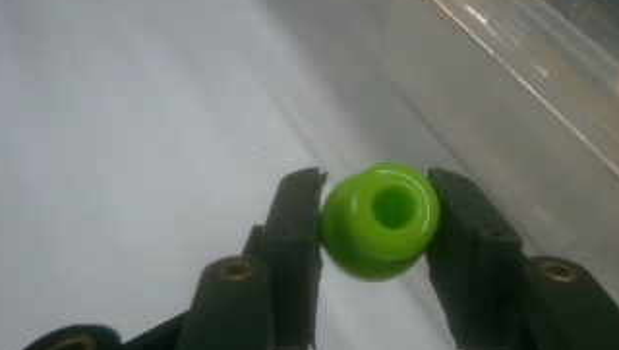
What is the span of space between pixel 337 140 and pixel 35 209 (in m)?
0.136

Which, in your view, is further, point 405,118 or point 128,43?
point 128,43

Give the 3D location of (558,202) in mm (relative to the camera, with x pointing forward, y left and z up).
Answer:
(169, -104, -11)

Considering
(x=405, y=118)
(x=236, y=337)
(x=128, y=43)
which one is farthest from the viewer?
(x=128, y=43)

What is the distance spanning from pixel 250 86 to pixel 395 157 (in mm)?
83

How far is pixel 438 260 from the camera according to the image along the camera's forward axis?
0.286 ft

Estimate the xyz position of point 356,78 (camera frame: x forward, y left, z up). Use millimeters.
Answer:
(222, -26, 51)

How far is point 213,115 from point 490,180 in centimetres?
13.7

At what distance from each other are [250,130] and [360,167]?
0.185 feet

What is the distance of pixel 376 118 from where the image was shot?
0.691 ft

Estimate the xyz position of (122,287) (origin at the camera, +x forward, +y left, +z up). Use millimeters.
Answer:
(171, 74, -45)

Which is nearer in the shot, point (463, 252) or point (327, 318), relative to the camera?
point (463, 252)

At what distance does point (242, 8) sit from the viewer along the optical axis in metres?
0.246

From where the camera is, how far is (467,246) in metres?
0.072

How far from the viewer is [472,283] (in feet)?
0.234

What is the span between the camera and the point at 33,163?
7.78 inches

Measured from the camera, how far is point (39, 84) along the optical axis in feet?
0.718

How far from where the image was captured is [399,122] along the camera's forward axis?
21.0 centimetres

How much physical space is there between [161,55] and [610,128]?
208mm

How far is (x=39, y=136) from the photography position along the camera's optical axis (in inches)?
8.04

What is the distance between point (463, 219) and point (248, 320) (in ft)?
0.138

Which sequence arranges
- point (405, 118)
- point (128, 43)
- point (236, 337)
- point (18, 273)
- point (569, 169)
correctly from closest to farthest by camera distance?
point (236, 337), point (569, 169), point (18, 273), point (405, 118), point (128, 43)

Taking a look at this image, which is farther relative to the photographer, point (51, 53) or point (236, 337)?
point (51, 53)
